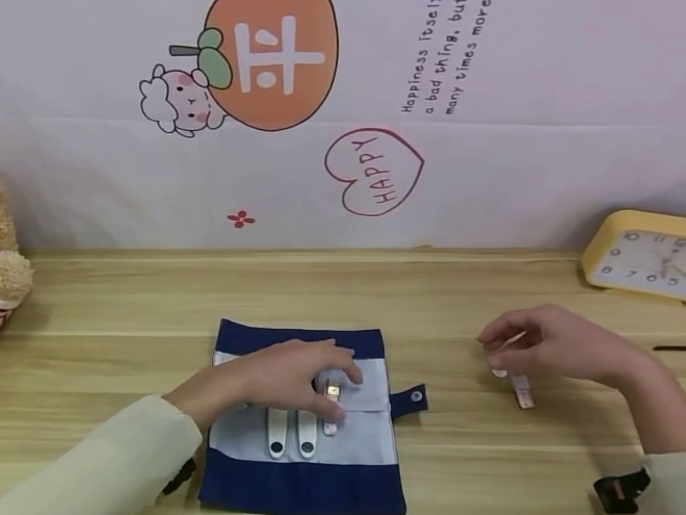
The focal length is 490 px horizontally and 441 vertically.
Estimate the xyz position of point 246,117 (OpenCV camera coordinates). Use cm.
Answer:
(-10.0, -15.9, 51.1)

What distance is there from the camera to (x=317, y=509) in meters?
0.425

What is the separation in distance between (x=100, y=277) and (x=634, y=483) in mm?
584

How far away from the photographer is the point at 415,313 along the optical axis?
0.601m

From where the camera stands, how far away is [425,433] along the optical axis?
49.5cm

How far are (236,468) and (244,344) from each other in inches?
6.14

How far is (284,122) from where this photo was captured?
0.523m

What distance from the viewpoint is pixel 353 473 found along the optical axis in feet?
1.462

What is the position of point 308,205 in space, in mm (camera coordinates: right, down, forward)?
(-44, -71, 624)

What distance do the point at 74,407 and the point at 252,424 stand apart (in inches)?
7.32

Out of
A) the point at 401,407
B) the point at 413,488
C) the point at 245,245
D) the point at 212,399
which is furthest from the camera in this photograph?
the point at 245,245

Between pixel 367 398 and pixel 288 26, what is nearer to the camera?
pixel 288 26

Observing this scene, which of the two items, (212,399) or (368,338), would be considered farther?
(368,338)

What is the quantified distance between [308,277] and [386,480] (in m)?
0.280

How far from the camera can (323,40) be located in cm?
46.5

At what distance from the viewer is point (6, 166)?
526mm

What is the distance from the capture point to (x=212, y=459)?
0.431 meters

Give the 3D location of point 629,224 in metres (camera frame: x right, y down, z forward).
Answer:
(0.321, -0.038, 0.637)

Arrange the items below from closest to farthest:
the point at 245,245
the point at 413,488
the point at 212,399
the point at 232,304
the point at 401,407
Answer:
the point at 212,399 < the point at 413,488 < the point at 401,407 < the point at 232,304 < the point at 245,245

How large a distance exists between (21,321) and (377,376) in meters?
0.420

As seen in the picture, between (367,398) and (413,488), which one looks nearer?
(413,488)

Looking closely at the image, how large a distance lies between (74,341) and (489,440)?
17.82 inches

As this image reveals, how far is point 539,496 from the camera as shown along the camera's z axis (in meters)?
0.464
